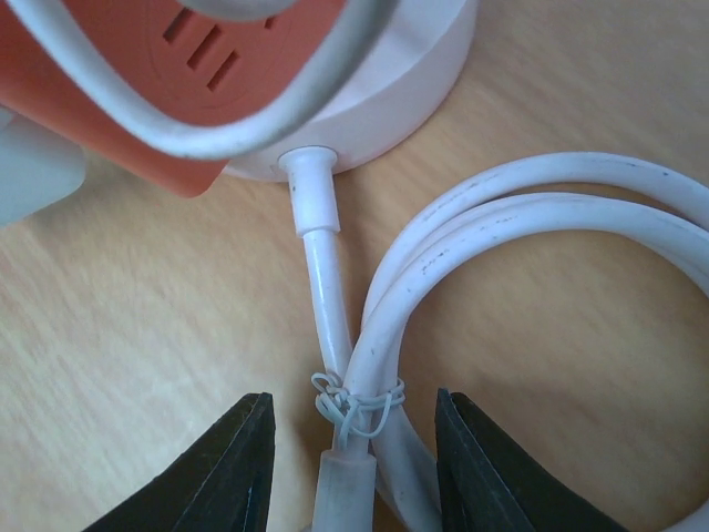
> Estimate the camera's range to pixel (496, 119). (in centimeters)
11.4
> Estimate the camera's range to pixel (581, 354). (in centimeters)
10.1
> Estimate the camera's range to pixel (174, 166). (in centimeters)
8.2
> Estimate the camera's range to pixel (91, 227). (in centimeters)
12.4
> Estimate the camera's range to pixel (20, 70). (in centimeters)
5.4
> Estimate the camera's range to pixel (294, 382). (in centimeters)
10.9
